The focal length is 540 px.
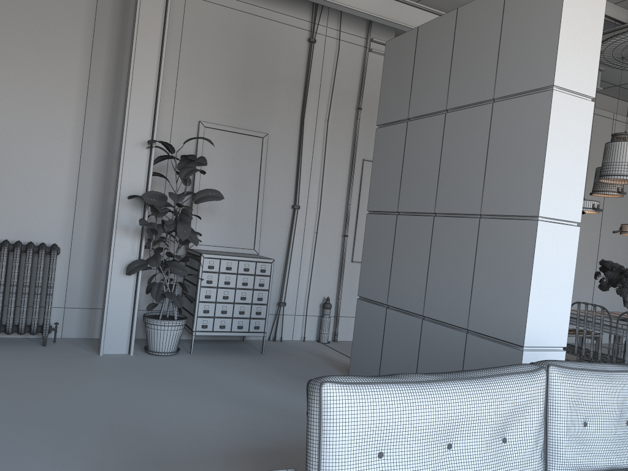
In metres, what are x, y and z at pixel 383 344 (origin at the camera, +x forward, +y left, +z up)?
(4.75, -0.61, -0.95)

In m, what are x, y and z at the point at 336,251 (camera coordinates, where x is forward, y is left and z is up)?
(6.90, -0.29, -0.20)

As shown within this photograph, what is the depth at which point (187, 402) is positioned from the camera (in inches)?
160

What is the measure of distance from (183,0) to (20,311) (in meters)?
3.61

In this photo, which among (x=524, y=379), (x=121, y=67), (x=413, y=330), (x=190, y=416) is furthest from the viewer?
(x=121, y=67)

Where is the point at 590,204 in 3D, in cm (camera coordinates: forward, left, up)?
(580, -295, 33)

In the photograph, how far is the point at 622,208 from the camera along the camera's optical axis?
929cm

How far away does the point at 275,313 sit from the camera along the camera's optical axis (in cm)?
658

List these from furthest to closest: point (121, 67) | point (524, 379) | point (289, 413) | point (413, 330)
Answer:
point (121, 67), point (413, 330), point (289, 413), point (524, 379)

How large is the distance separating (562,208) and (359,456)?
8.00 ft

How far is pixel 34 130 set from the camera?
5343mm

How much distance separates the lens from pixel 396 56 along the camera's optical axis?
197 inches

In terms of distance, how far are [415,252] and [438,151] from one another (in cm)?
84

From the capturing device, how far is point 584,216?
8.89m

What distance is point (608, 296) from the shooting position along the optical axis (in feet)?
30.4

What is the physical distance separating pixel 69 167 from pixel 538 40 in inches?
174

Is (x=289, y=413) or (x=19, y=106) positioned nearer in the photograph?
(x=289, y=413)

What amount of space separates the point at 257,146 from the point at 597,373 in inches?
186

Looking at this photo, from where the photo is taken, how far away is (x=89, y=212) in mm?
5602

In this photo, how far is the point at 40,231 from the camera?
17.8ft

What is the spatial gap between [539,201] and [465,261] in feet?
2.45

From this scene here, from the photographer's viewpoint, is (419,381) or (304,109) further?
(304,109)
